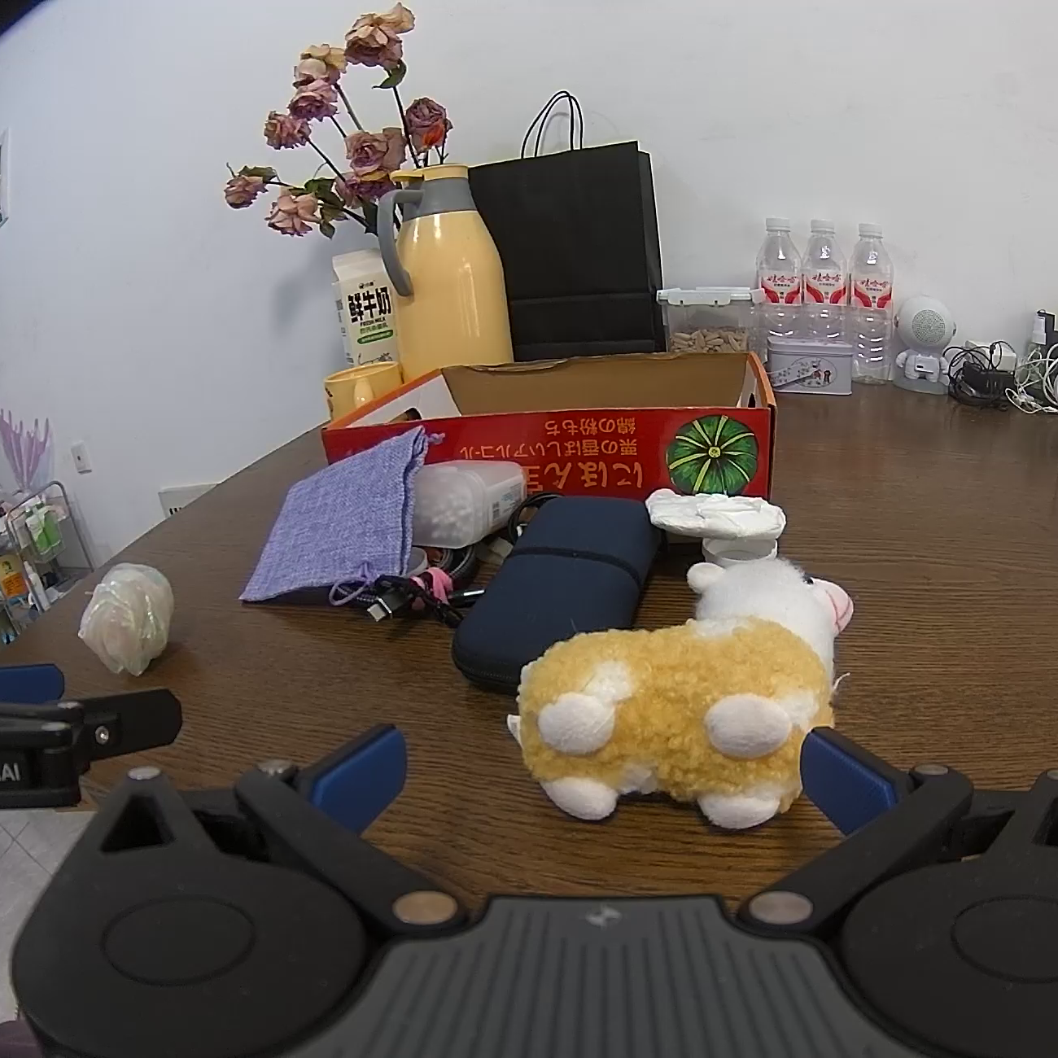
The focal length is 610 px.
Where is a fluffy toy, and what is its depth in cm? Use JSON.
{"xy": [701, 710], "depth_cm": 16.9}
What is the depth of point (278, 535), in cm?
36.5
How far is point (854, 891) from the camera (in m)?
0.06
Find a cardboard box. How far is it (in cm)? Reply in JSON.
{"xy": [634, 424], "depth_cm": 37.7}
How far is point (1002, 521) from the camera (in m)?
0.37
